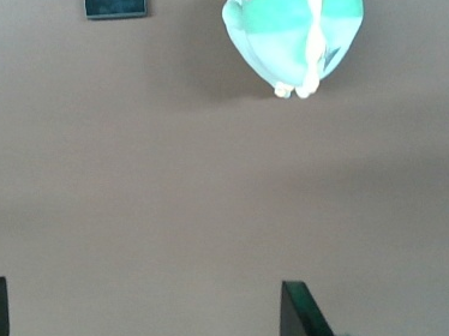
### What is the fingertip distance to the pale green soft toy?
28.4 cm.

